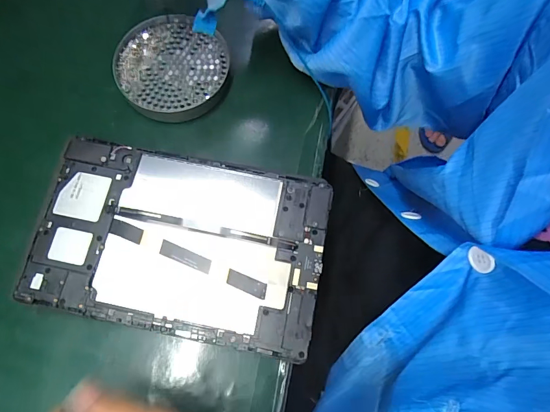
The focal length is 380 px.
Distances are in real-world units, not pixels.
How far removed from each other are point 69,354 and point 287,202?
0.225m

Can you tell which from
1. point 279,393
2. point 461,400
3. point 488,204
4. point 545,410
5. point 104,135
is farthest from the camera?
point 104,135

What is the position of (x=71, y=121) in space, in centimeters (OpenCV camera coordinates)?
(-20.5, -8.5, 36.6)

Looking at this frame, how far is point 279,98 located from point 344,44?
9.2cm

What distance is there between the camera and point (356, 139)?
118.8 cm

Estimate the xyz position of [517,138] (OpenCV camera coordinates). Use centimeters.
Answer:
(15.7, -4.4, 25.6)

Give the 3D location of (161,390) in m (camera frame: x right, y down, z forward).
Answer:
(-0.094, 0.152, 0.304)

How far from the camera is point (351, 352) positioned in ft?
1.255

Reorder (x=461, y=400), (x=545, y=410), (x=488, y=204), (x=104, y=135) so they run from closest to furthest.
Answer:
(x=545, y=410), (x=461, y=400), (x=488, y=204), (x=104, y=135)

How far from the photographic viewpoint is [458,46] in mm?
323

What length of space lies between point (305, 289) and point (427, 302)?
0.104m

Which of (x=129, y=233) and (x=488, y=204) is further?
(x=129, y=233)

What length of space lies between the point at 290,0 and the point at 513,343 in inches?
11.43

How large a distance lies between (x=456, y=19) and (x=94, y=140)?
332 mm

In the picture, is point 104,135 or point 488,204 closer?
point 488,204

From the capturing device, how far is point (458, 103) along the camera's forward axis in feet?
1.169

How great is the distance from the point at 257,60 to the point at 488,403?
0.363 metres

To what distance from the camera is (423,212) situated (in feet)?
1.354

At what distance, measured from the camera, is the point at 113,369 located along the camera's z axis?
1.008 feet

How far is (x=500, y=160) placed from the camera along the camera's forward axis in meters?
0.266

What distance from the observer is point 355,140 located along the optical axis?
3.897ft

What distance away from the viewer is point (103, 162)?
0.331m

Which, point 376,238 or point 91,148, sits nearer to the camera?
point 91,148
